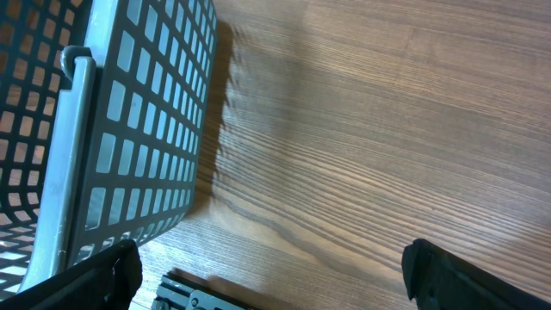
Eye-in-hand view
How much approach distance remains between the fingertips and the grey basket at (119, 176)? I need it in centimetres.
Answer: 10.4
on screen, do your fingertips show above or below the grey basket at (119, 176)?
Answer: below
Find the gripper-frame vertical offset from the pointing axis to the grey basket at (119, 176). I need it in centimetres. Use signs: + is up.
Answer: -3.0
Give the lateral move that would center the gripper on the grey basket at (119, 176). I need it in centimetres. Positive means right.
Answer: -11.4
